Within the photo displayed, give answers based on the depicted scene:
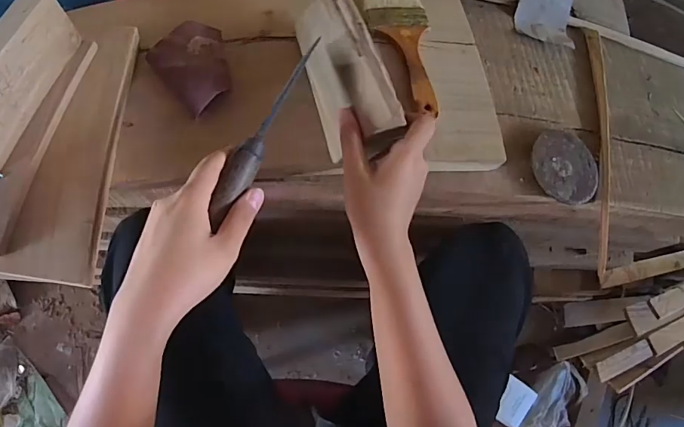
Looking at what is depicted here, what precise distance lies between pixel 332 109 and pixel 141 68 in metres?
0.223

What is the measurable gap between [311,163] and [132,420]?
29.0cm

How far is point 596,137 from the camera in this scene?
563 millimetres

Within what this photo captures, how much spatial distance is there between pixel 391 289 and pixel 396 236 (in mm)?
45

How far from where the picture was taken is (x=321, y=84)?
0.455 m

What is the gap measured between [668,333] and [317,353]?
78.1cm

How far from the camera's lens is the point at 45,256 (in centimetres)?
38.0

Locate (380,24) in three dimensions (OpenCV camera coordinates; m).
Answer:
(0.049, -0.220, 0.507)

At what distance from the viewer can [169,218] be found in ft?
1.025

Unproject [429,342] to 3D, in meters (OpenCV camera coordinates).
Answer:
(0.078, 0.111, 0.391)

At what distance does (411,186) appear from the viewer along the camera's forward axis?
0.400 meters

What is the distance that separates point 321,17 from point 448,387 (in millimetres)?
376

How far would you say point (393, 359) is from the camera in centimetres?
39.0

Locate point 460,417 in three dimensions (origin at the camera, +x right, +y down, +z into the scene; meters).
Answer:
(0.112, 0.179, 0.379)

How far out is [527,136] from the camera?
0.541m

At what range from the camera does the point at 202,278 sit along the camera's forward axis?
314mm

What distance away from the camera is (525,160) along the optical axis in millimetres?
532

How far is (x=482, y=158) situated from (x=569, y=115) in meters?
0.181
